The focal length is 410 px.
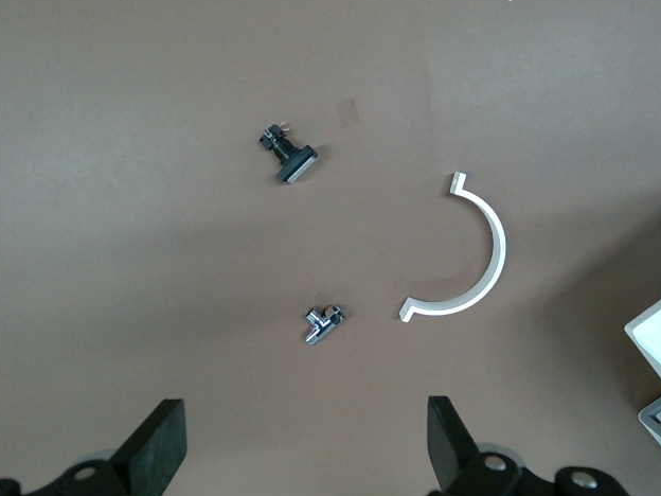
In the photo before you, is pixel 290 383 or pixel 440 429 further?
pixel 290 383

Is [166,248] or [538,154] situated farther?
[166,248]

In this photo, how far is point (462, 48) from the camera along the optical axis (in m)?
0.460

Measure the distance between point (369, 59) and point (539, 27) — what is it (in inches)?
7.59

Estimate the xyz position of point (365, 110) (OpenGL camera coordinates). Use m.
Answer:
(0.041, 0.160, -0.478)

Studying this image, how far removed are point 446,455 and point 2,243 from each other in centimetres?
60.9

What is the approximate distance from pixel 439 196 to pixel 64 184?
0.460m

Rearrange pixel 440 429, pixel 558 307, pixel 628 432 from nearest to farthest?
pixel 440 429 < pixel 558 307 < pixel 628 432

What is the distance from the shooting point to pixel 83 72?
0.475 meters

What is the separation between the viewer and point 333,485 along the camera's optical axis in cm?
59.5

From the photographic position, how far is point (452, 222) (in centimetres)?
50.5

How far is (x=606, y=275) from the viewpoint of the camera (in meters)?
0.515

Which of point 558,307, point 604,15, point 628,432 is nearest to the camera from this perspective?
point 604,15

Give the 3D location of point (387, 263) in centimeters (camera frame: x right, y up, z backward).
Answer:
(7.1, -1.9, -51.8)

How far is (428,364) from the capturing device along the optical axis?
0.548m

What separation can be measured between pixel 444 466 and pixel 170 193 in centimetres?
46.3

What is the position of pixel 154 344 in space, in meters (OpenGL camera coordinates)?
(-0.237, -0.130, -0.550)

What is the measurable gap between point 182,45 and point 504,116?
37.9cm

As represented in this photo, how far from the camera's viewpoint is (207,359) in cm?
55.3

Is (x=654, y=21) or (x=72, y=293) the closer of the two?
(x=654, y=21)

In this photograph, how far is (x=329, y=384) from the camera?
1.828ft

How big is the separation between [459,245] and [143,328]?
0.425m

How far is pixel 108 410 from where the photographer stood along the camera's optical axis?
57.4 centimetres
